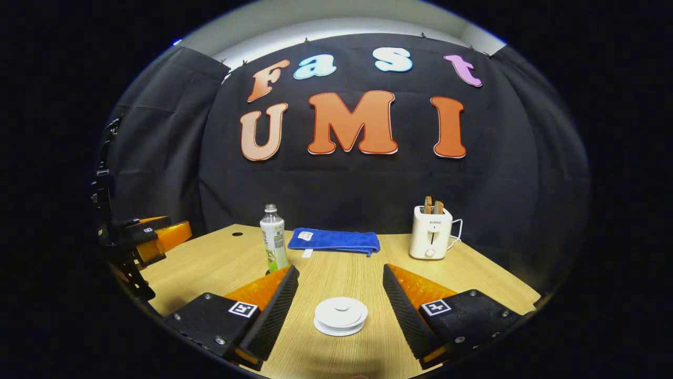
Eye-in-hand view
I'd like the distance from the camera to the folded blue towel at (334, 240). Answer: Around 629mm.
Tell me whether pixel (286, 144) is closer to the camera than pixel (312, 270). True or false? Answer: False
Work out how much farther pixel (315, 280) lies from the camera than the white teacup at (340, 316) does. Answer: 198mm more distance.
